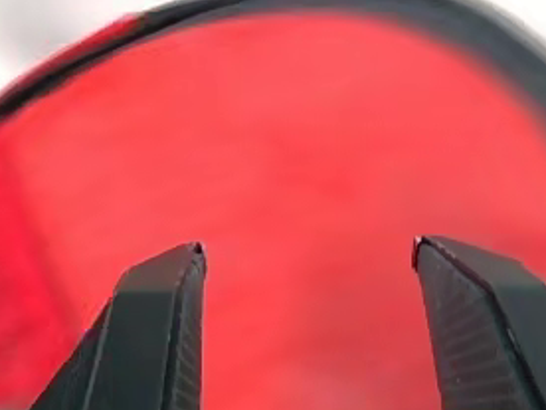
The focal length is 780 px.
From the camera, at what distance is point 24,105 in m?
0.224

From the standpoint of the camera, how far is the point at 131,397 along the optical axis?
0.067 m

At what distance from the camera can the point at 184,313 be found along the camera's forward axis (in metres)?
0.080

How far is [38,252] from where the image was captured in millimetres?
201

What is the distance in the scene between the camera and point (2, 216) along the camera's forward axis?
20.5 centimetres

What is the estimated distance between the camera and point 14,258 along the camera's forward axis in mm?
199

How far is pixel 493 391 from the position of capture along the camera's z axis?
7.5 cm

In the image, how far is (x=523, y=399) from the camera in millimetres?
69
